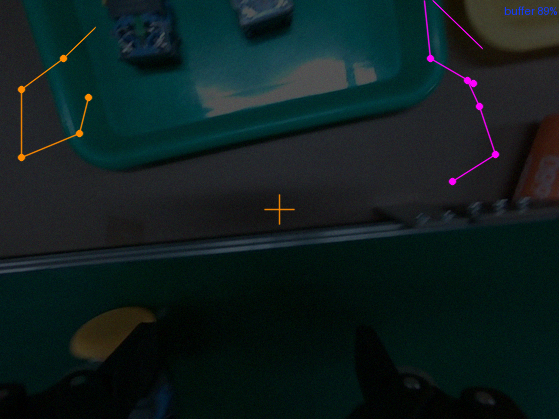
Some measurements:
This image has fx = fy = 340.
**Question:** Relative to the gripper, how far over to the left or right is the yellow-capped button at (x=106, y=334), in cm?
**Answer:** Laterally, the yellow-capped button at (x=106, y=334) lies away from the gripper tips by 7.7 cm to the left.

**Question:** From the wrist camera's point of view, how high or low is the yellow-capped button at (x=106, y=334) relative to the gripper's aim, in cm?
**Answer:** For the arm to point straight at the yellow-capped button at (x=106, y=334), its up/down shift in the gripper's own frame is 0.3 cm down.

